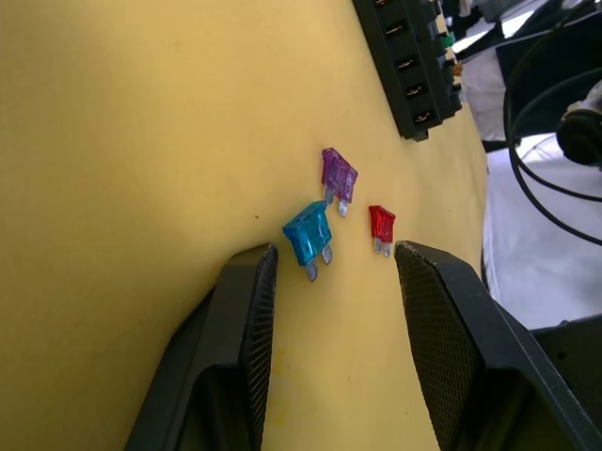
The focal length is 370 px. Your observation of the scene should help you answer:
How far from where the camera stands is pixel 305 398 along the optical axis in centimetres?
9.2

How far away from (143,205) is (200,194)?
0.56 inches

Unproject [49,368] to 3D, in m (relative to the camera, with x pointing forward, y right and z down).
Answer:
(0.054, -0.038, 0.021)

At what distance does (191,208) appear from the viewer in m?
0.079

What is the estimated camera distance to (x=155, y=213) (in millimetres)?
71

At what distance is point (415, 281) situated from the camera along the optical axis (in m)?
0.084

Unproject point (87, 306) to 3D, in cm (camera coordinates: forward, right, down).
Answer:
(5.9, -3.5, 1.3)

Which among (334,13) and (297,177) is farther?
(334,13)

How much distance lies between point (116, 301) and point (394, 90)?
0.182m

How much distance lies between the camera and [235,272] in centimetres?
7.4

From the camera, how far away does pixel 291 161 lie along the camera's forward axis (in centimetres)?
11.3

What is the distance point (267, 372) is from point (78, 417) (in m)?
0.033

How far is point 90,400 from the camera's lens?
0.058m

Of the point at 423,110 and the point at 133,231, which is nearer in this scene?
the point at 133,231

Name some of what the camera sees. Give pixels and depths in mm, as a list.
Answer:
- red fuse (380, 224): 153 mm
- teal fuse (307, 235): 103 mm
- purple fuse (339, 176): 131 mm

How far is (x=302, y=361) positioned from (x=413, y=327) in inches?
1.16

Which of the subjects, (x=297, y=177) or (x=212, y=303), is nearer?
(x=212, y=303)

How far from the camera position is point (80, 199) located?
6.1cm
